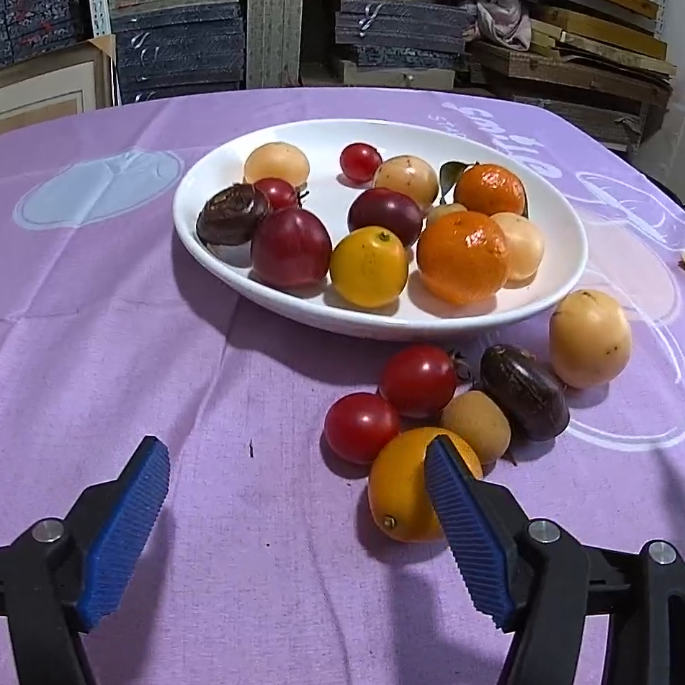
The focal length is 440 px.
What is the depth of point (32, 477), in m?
0.156
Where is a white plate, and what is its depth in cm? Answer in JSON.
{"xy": [209, 169], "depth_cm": 28.8}
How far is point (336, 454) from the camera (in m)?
0.168
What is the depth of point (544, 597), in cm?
5.5
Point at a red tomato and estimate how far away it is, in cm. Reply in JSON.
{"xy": [361, 423], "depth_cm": 15.4}
